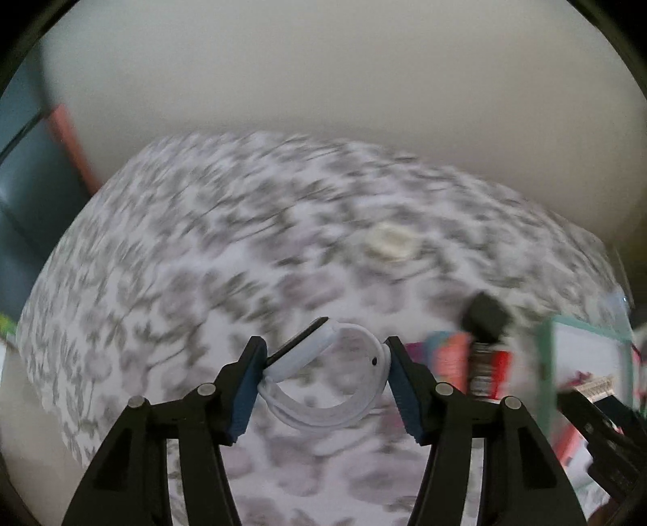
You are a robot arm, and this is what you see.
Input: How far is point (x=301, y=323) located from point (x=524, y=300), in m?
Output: 0.280 m
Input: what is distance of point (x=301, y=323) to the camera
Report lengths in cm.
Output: 23.9 cm
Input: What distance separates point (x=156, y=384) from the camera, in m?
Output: 0.200 m
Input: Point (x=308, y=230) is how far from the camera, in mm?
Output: 300 mm
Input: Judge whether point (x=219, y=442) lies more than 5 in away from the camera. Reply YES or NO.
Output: NO
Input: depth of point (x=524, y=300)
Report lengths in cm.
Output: 24.1 cm
